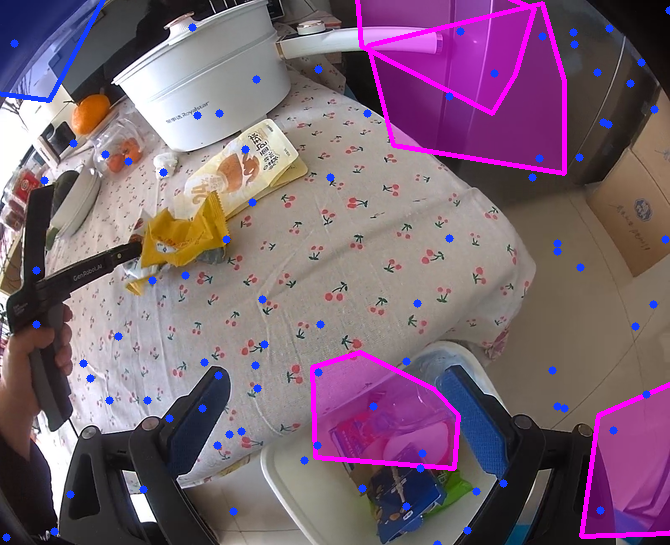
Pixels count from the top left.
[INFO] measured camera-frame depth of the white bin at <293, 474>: 8.7 inches
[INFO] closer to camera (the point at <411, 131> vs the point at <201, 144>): The point at <201, 144>
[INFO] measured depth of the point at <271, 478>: 7.5 inches
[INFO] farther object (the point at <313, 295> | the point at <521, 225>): The point at <521, 225>
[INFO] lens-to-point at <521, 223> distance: 20.2 inches
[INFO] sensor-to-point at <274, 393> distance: 6.8 inches
